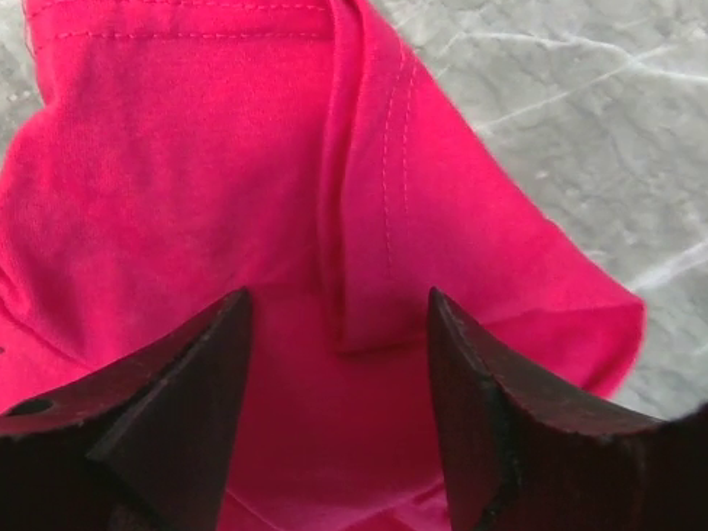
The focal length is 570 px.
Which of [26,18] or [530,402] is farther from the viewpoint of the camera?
[26,18]

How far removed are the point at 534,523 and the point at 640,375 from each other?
0.553 ft

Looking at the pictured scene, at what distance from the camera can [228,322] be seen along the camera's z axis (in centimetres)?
12.4

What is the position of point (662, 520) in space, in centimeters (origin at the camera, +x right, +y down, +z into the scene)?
(2.1, 1.8, 4.0)

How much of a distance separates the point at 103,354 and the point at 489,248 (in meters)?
0.10

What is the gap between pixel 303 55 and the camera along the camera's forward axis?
12.9 centimetres

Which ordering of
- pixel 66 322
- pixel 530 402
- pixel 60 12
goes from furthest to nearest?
pixel 66 322, pixel 60 12, pixel 530 402

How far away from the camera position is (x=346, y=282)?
0.14 meters

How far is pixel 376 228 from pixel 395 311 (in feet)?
0.07

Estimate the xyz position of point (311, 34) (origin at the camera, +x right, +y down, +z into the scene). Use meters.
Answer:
(-0.010, -0.053, 0.128)

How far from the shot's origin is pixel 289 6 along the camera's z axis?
12.3 cm

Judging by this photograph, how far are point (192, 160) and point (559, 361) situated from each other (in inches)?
4.28

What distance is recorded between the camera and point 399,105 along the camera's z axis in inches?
5.37

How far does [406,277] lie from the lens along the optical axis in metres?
0.14

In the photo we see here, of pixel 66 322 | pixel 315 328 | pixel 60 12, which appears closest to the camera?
pixel 60 12

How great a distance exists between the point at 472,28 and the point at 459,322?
79 millimetres

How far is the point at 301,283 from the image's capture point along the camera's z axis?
0.480 ft

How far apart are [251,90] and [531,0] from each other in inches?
3.13

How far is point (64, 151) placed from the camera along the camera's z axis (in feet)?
0.38

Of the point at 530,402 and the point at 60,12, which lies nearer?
the point at 530,402

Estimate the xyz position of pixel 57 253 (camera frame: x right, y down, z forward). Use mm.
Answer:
(-64, -3, 123)

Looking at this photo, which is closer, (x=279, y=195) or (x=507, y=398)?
(x=507, y=398)

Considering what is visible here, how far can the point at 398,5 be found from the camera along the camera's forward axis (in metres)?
0.14
